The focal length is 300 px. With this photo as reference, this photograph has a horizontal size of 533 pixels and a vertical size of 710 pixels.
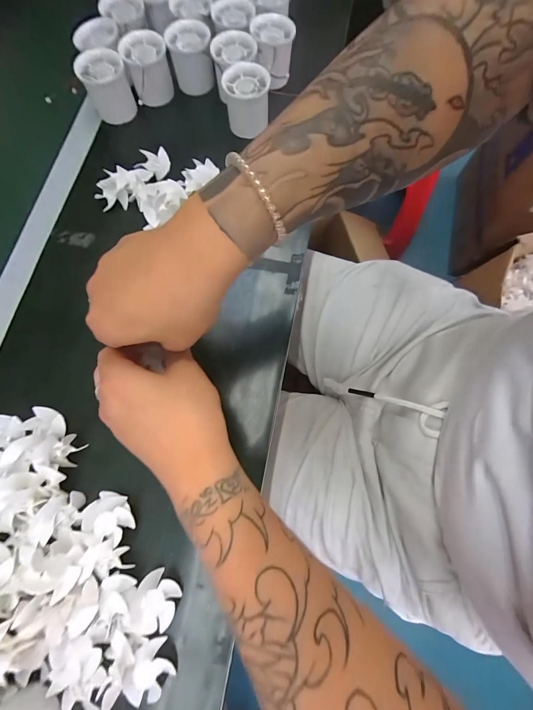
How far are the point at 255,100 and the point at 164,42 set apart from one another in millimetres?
141

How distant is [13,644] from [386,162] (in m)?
0.413

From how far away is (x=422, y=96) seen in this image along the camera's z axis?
154 millimetres

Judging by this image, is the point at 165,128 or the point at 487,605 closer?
the point at 487,605

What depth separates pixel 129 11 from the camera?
1.268ft

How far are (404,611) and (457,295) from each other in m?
0.405

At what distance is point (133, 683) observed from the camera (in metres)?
0.236

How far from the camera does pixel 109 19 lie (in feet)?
1.230

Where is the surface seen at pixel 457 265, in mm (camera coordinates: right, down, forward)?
(712, -333, 1124)

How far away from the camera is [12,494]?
0.795 feet

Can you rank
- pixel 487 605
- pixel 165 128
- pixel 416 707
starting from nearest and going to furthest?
1. pixel 416 707
2. pixel 487 605
3. pixel 165 128

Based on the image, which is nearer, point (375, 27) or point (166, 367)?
point (375, 27)

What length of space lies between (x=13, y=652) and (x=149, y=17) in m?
0.689

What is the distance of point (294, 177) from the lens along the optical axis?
0.161m

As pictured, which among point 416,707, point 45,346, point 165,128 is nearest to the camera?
point 416,707

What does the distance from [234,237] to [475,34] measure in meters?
0.148

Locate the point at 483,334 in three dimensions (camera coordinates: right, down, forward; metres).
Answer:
(0.244, -0.023, 0.339)

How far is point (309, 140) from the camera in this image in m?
0.158

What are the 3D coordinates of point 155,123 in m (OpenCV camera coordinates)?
(-0.162, -0.340, 0.442)

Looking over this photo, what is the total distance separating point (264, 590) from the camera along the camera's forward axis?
0.158 metres

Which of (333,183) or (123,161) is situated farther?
(123,161)

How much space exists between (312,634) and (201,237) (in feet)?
0.706

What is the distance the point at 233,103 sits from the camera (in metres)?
0.357
